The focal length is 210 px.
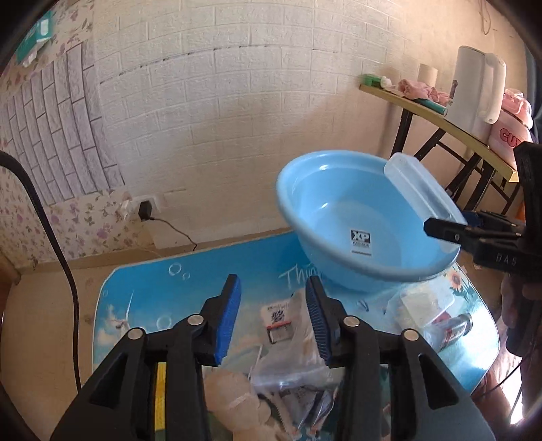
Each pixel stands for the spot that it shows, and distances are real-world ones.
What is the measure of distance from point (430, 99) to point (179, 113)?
78.9 cm

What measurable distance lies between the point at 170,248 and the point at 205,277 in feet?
2.488

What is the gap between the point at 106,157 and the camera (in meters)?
0.536

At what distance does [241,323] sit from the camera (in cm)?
21.5

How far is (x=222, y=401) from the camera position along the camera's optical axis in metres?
0.112

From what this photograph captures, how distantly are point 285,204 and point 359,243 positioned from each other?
155 millimetres

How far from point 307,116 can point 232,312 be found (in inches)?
27.41

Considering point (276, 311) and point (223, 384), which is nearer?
point (223, 384)

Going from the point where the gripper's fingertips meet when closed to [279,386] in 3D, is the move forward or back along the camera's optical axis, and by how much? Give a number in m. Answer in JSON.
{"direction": "forward", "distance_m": 0.021}

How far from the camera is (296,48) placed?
0.455 m

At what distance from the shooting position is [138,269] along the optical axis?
0.263 m

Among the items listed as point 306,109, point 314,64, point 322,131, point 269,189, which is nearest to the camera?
point 314,64

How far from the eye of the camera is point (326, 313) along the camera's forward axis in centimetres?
7.8

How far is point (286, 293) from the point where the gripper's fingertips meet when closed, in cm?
12.4

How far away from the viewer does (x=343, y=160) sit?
0.325 metres

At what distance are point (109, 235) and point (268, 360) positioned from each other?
0.972m

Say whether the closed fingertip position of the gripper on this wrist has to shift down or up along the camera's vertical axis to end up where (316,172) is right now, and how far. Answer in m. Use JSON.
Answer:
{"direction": "up", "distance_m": 0.120}

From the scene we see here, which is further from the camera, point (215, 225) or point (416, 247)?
point (215, 225)

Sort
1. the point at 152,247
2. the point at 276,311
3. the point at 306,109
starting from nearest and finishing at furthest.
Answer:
the point at 276,311, the point at 306,109, the point at 152,247

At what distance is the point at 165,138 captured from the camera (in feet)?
1.872

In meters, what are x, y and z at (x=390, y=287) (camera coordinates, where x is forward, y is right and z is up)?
(0.224, 0.148, -0.076)

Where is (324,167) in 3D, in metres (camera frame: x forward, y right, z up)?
(0.321, 0.085, 0.096)

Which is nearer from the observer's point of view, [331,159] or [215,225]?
[331,159]

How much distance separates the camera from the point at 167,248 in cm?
90.1

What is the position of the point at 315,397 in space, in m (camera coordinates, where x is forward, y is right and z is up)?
(0.131, 0.037, -0.147)

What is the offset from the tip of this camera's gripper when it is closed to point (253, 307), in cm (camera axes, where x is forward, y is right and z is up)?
(10.0, -2.2, -6.0)

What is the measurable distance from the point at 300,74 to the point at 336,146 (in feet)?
1.031
